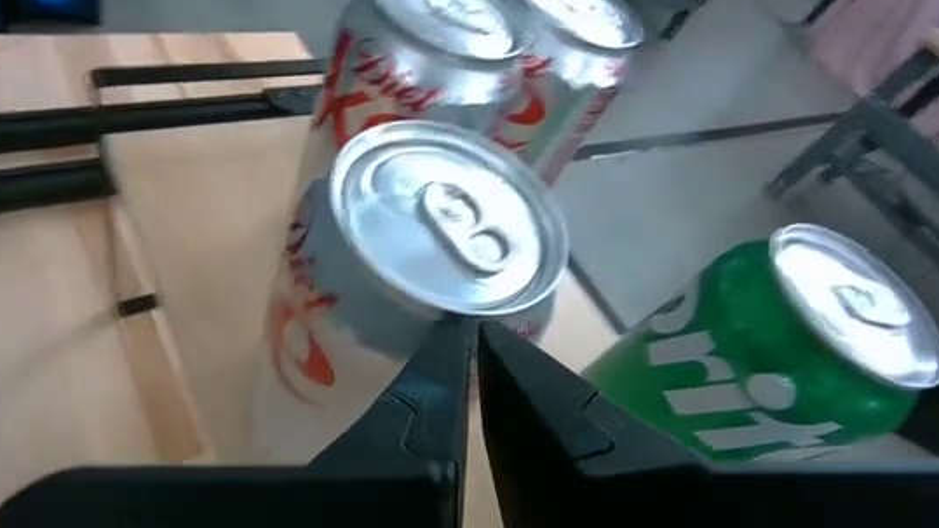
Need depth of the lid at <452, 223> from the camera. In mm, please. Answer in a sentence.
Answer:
From the lens, the lid at <452, 223> is about 120 millimetres away.
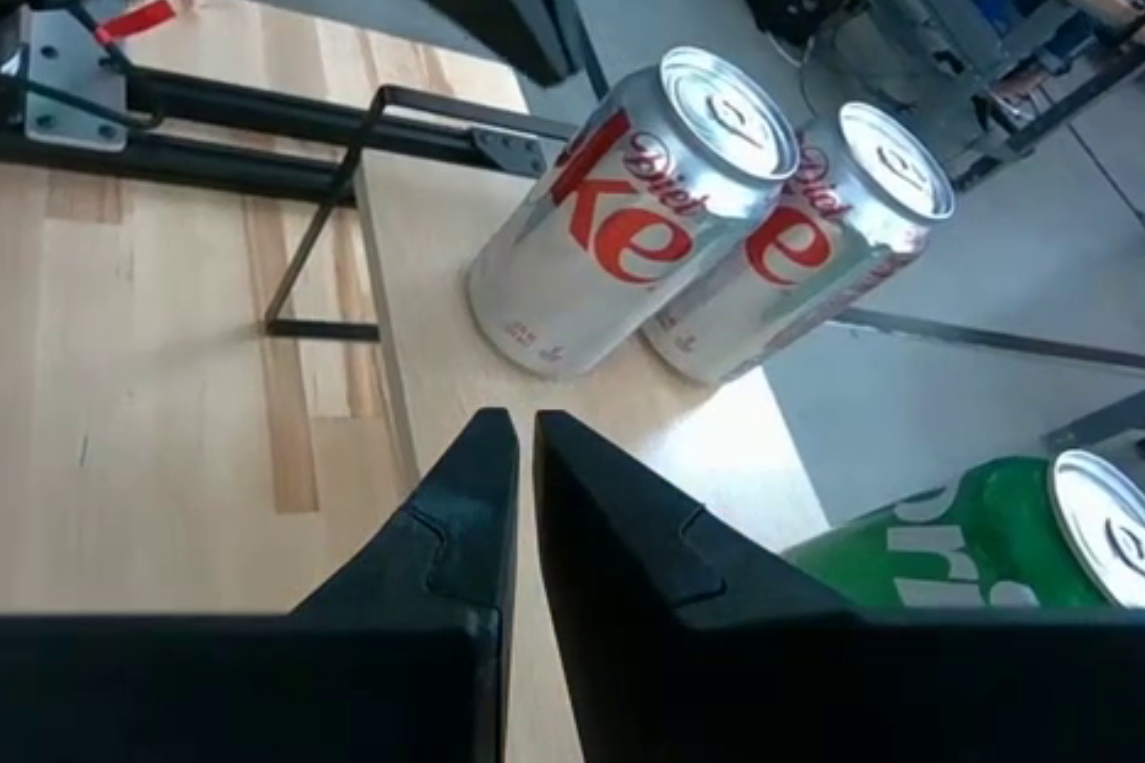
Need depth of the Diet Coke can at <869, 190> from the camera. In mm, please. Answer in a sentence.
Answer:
From the lens, the Diet Coke can at <869, 190> is about 272 millimetres away.
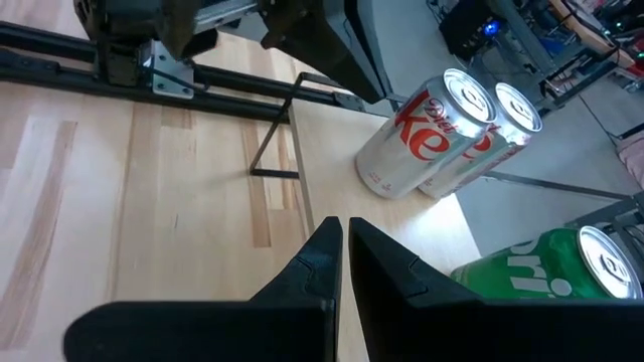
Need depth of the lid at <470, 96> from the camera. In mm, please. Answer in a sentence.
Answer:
From the lens, the lid at <470, 96> is about 253 millimetres away.
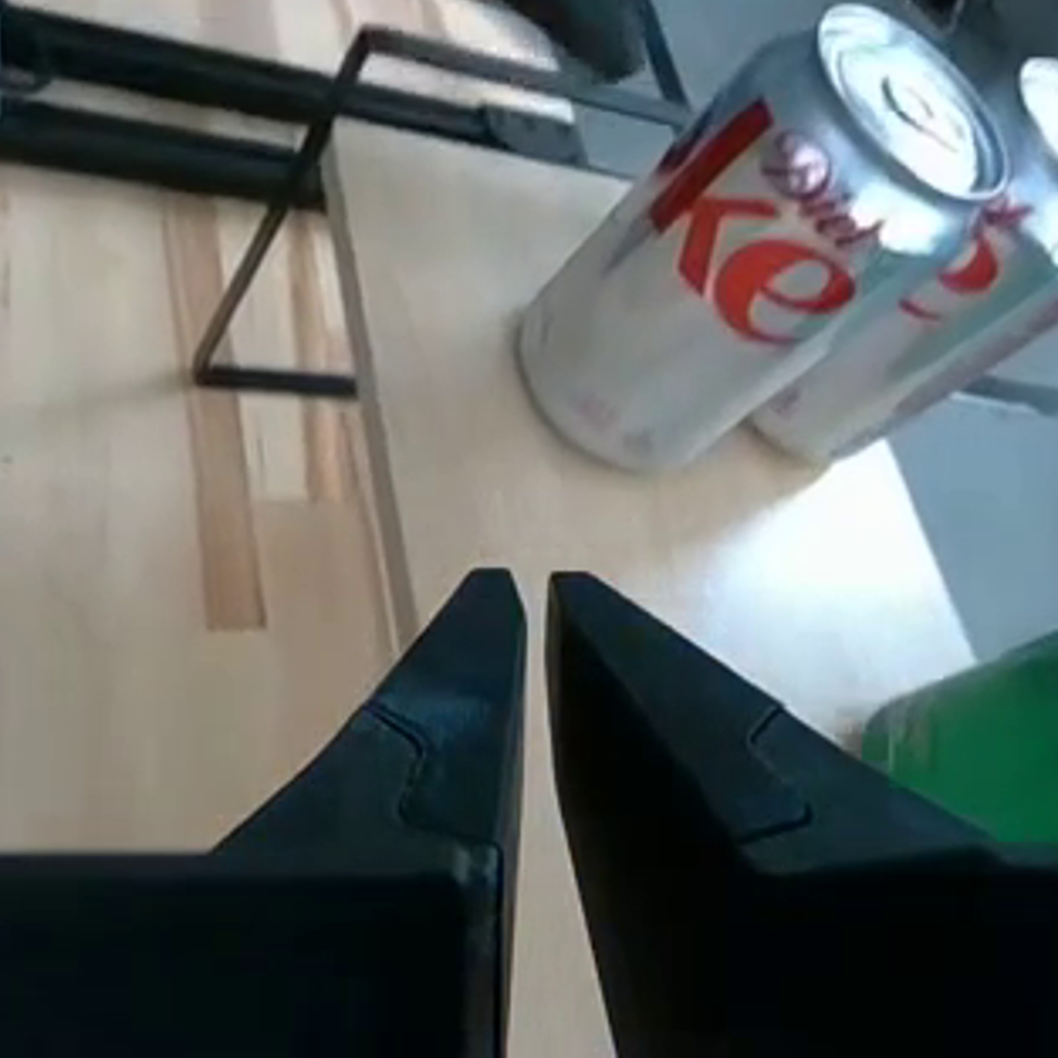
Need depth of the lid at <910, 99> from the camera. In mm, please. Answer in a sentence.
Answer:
From the lens, the lid at <910, 99> is about 240 millimetres away.
